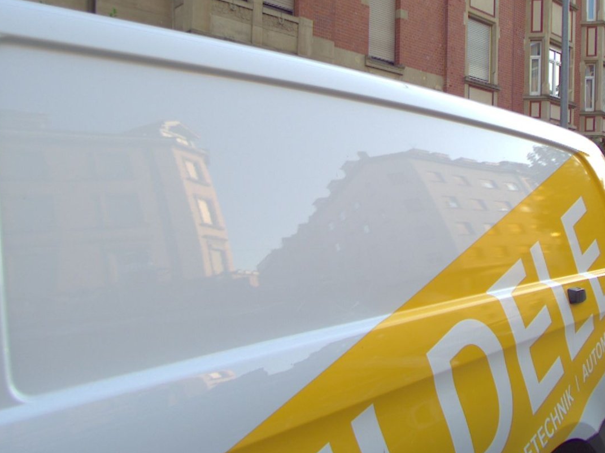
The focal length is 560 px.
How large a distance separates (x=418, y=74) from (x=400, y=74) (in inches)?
2.2

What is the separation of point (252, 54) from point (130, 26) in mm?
381

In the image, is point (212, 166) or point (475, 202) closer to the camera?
point (212, 166)

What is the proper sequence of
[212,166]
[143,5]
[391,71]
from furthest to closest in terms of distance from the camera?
[391,71], [212,166], [143,5]

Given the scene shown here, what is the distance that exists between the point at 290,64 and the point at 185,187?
0.62 metres

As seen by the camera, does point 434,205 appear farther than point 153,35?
Yes

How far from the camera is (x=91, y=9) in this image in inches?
44.0

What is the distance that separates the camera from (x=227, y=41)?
4.20 ft

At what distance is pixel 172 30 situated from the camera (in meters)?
1.26

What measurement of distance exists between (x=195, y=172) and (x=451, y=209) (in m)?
0.91

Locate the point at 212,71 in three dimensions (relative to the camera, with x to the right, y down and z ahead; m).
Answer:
(-0.19, -0.33, 1.23)

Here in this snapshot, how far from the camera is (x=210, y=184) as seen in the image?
45.4 inches

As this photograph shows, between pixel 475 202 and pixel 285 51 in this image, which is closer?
pixel 285 51

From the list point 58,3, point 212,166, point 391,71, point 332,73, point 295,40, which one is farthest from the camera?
point 391,71

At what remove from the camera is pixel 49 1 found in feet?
3.48

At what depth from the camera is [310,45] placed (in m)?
1.36

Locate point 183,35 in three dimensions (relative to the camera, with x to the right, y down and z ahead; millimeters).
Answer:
(-272, -423, 1299)

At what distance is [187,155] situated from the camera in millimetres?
1138

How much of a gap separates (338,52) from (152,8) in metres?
0.49

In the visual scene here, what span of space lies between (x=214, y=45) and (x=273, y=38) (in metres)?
0.16

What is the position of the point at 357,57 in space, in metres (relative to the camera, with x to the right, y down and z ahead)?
(0.15, -0.43, 1.47)

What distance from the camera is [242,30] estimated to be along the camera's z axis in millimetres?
1248

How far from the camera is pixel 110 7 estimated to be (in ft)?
3.63
